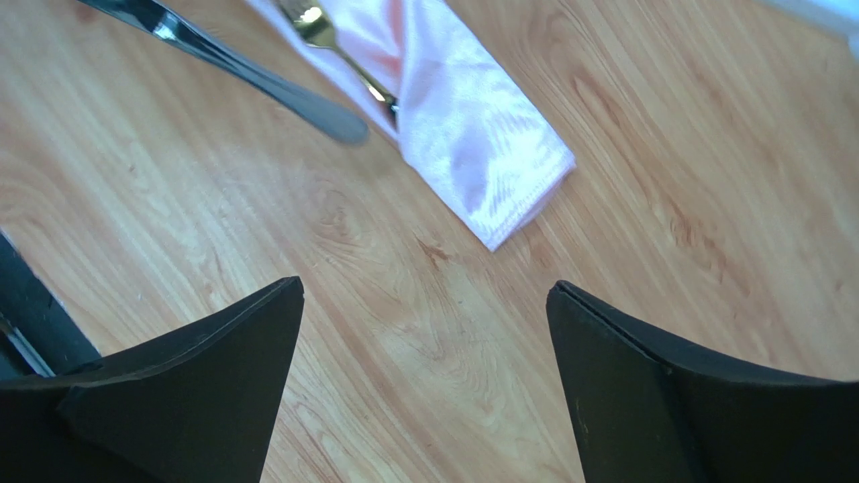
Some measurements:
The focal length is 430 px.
Input: Is the case at (474, 131) inside 8.6 centimeters of the manipulator's finger tips? True or false?
Output: false
